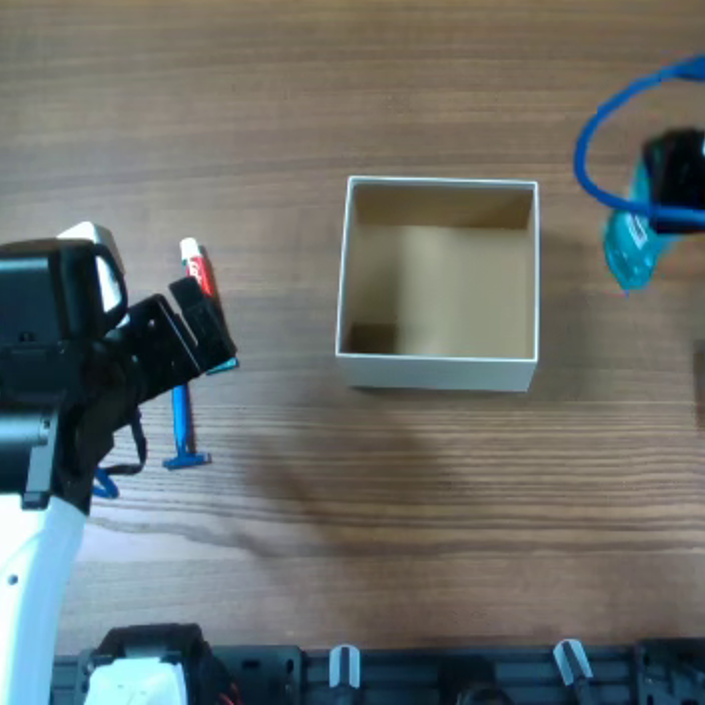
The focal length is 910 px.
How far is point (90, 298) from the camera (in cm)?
54.2
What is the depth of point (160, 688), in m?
0.642
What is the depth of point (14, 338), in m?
0.512
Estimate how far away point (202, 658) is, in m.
0.697
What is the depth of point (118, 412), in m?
0.580
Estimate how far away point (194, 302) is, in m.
0.658
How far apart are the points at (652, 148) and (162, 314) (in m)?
0.372
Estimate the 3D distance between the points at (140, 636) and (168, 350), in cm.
23.0
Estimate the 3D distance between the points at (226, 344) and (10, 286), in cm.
17.7
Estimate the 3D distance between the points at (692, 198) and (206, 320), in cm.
34.7
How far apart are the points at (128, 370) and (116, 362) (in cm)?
1.1
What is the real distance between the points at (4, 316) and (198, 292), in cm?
16.4
